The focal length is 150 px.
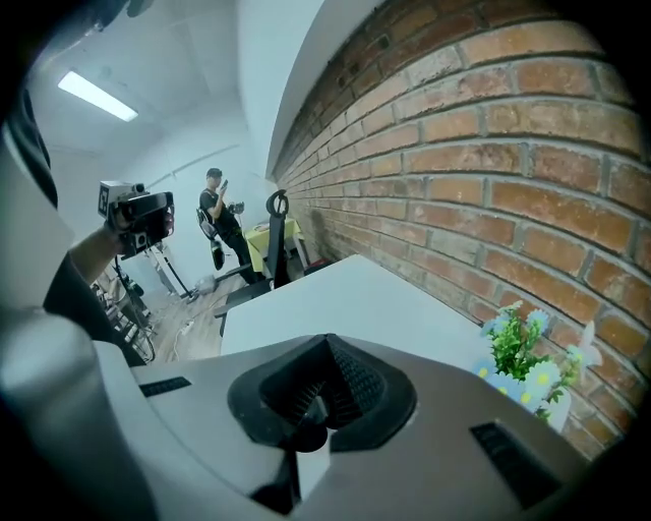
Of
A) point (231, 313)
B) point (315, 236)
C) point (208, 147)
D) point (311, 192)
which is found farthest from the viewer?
point (208, 147)

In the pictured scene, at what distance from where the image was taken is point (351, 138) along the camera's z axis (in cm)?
40.8

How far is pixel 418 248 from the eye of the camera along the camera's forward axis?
0.366 meters

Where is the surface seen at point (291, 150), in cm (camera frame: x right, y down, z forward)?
(-26.0, -81.0, 96.3)

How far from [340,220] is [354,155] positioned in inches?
13.03

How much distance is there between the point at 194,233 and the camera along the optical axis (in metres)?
2.160

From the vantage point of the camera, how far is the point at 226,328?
17.78 inches

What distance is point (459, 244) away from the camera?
25.6cm

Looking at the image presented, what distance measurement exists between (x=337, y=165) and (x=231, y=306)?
0.855 m

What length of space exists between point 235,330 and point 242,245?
167.2 centimetres

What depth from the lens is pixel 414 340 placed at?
0.290 meters

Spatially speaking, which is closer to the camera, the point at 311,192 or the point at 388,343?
the point at 388,343

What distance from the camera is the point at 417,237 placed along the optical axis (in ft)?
1.164

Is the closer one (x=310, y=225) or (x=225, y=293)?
(x=310, y=225)

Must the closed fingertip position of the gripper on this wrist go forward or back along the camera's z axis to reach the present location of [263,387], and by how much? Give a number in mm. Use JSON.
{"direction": "back", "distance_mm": 51}

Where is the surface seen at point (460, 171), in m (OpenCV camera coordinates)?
(0.233, -0.157, 0.196)

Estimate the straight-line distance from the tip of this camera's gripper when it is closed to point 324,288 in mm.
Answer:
427

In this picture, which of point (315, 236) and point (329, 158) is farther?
point (315, 236)

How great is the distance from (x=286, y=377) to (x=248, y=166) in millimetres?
2905

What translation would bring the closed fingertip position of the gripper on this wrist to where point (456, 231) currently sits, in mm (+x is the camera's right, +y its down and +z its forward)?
(265, -113, 146)

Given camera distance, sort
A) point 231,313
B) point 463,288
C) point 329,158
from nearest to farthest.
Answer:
point 463,288, point 231,313, point 329,158

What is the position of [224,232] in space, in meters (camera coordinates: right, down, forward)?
(-1.263, -0.353, 1.670)

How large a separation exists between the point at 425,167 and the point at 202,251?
10.416 feet

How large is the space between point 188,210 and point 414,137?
312.1 cm

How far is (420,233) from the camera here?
1.121ft

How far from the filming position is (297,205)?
147.7 cm

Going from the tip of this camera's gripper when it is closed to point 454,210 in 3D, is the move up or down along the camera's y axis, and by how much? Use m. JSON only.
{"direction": "up", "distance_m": 0.152}
